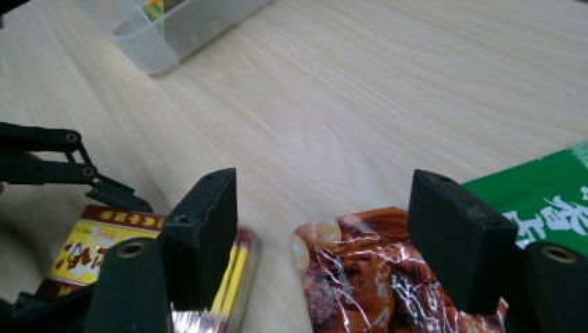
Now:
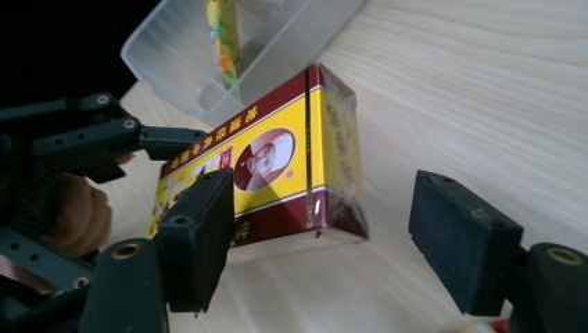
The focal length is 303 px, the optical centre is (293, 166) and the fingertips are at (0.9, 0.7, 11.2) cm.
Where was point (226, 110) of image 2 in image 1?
[147, 41]
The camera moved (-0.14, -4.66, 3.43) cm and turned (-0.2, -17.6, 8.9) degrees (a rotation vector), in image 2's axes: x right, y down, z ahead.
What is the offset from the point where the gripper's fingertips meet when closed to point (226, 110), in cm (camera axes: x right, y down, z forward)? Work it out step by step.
In image 1: (147, 41)
Lens distortion: small
With the camera's turn undone = (147, 41) rotated by (0.2, 17.6, -8.9) degrees = (234, 67)
Disparity in y = 67 - 110 = -43 px
Pixels from centre = 67 - 166 = -99 px
Depth = (focal length · move down - pixels from centre · move ahead) / disparity = (303 · (-4.66) - (-99) · 3.43) / (-43) = (-1411.98 - (-339.57)) / (-43) = -1072.41 / (-43) = 24.9 cm
Right of the camera = (x - centre x) · depth / focal length = (226 - 293) · 24.9 / 303 = -5.5 cm
Down from the camera = (y - centre y) · depth / focal length = (110 - 166) · 24.9 / 303 = -4.6 cm
Offset = (right, down, depth) - fingertips = (-5.5, -4.6, 24.9) - (0.9, 0.7, 11.2) = (-6.4, -5.3, 13.7) cm
Between the fingers? no
